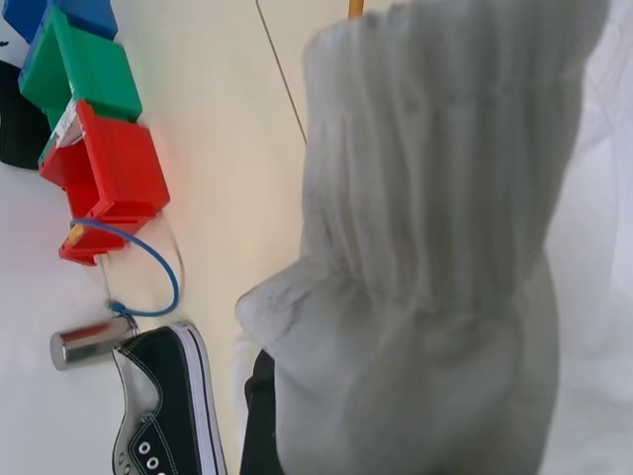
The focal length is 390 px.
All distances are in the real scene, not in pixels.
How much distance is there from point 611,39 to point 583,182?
79 mm

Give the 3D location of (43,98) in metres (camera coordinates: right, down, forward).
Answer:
(-0.376, -0.196, 0.528)

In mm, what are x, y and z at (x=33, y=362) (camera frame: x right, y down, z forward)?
(-339, 147, 459)

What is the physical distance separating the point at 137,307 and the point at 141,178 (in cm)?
17.8

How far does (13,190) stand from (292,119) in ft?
1.42

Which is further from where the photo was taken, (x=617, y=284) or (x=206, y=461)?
(x=206, y=461)

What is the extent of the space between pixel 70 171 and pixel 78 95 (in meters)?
0.12

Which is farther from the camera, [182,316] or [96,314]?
[96,314]

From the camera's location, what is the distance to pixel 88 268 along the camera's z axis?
1.776 feet

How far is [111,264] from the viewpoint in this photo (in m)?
0.54

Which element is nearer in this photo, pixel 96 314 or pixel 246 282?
pixel 246 282

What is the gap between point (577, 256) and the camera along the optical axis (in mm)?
227

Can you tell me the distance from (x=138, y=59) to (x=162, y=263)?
269 mm

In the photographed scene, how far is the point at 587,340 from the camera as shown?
21.9 cm

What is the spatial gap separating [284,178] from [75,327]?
0.38m

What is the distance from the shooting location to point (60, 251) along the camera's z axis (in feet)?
1.49

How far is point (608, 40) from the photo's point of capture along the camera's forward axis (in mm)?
184

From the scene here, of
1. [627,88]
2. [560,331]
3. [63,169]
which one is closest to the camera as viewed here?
[627,88]

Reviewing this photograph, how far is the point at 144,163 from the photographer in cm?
43.7

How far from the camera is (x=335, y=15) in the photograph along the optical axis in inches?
11.01

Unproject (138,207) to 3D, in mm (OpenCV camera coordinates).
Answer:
(-191, -36, 418)

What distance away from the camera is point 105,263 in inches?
21.60

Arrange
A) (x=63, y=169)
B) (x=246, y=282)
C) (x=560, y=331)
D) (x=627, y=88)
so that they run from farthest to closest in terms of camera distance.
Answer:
1. (x=63, y=169)
2. (x=246, y=282)
3. (x=560, y=331)
4. (x=627, y=88)
